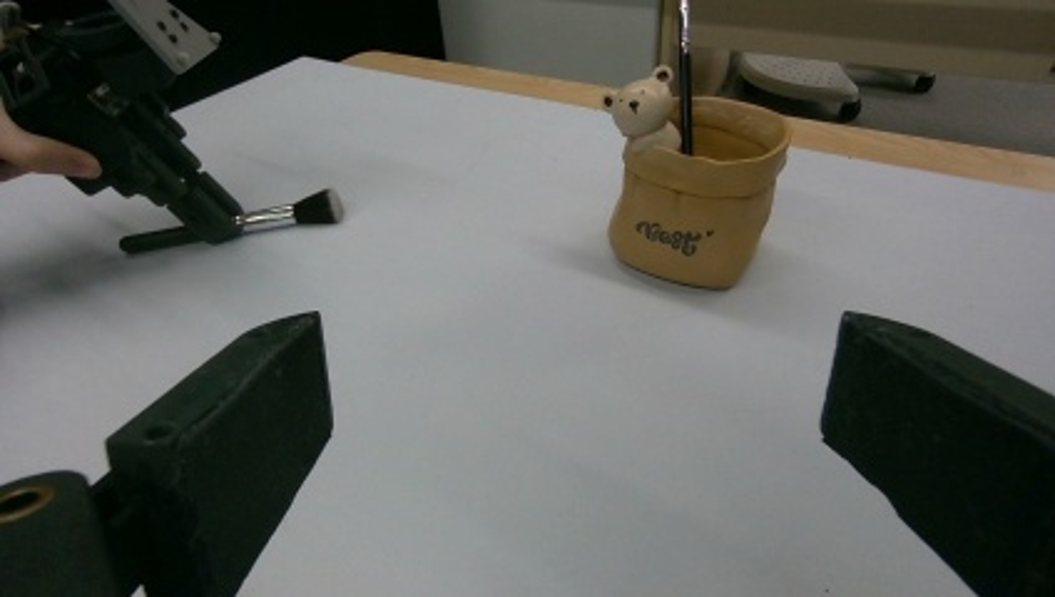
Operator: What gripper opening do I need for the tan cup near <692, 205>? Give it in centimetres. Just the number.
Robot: 7.1
